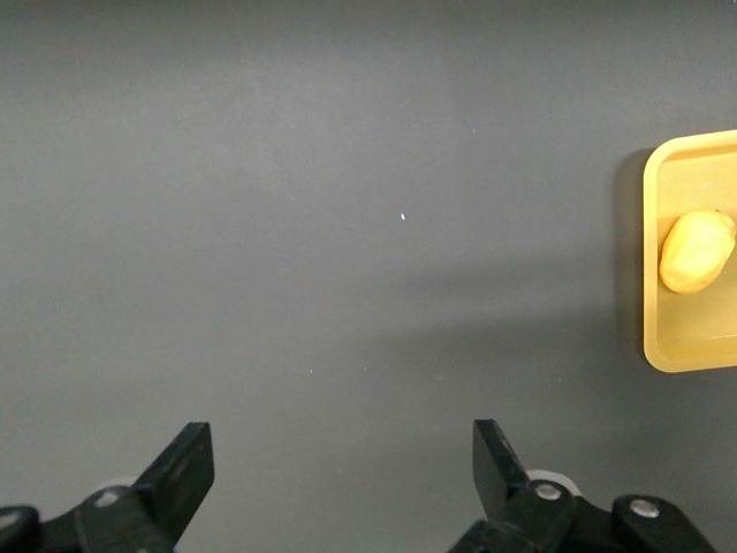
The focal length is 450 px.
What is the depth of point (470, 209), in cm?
50.8
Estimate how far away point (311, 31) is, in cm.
47.2
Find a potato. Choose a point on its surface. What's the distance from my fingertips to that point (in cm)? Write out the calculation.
Where the fingertips would meet: pixel (344, 450), depth: about 16.4 cm
Potato: pixel (696, 251), depth: about 46.2 cm
Forward = object depth - fingertip depth = 46.2 - 16.4 = 29.8 cm
Right of the fingertips: about 34.9 cm
Down from the fingertips: about -9.3 cm
Distance = sqrt(forward^2 + right^2 + down^2) = sqrt(29.8^2 + 34.9^2 + (-9.3)^2) = 46.8 cm
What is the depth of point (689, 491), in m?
0.577
